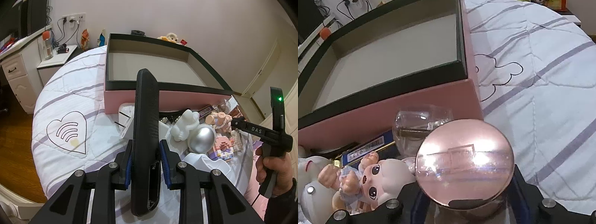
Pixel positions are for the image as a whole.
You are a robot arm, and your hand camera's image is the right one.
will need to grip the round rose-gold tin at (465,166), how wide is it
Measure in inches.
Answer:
2
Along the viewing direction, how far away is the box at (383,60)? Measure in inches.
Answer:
9
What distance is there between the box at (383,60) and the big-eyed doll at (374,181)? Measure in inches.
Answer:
8
